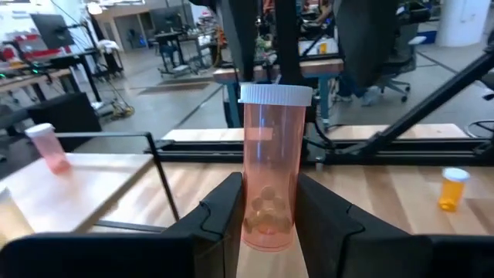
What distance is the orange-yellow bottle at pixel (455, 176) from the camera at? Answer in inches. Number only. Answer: 13.4
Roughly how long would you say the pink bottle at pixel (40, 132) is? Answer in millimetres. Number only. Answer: 67
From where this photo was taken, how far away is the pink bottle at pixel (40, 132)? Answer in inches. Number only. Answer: 12.2
